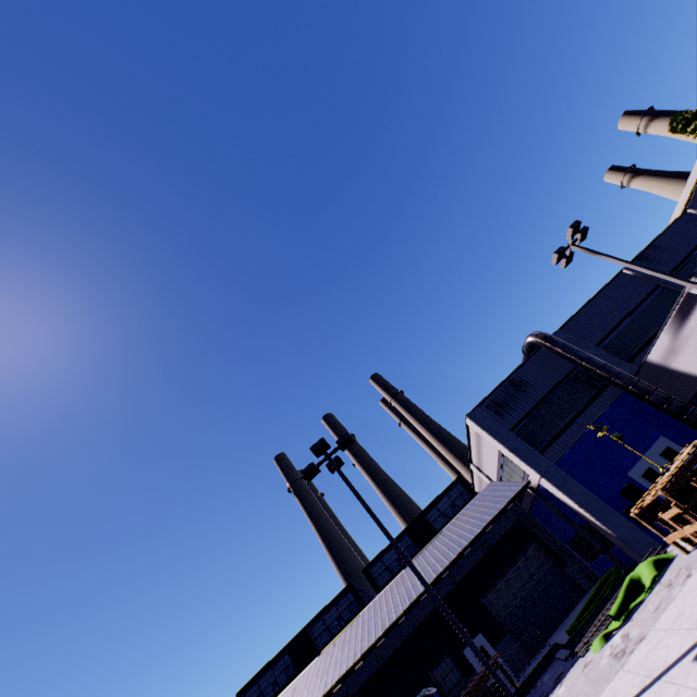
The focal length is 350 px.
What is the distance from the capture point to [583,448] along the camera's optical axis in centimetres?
1873

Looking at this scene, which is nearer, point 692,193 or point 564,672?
point 564,672

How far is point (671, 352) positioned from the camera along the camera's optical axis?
17172 millimetres

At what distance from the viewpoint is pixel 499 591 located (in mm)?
22016

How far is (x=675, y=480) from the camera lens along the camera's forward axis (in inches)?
428

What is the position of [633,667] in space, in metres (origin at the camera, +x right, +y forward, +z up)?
(6.84, 8.37, -7.65)

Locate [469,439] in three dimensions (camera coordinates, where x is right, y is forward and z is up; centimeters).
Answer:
(844, 2422, -632)

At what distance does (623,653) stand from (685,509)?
15.0 feet

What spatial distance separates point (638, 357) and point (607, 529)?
10552 mm

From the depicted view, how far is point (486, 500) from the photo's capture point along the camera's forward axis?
22.7 meters

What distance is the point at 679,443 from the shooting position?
692 inches

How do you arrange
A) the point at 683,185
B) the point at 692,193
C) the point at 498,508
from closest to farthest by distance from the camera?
the point at 498,508, the point at 692,193, the point at 683,185

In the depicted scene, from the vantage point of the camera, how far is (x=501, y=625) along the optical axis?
20828mm

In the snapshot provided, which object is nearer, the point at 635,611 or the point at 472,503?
the point at 635,611

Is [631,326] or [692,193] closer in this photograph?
[631,326]

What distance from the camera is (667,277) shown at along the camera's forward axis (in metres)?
14.5

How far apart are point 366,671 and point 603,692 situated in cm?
1770

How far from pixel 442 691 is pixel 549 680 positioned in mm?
7846

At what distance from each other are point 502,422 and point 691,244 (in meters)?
19.3

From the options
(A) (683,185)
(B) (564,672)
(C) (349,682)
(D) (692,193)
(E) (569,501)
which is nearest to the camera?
(B) (564,672)

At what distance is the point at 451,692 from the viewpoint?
19859 millimetres

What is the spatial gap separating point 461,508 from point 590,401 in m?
13.5

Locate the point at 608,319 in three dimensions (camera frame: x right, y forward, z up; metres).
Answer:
(17.08, 22.92, 1.90)
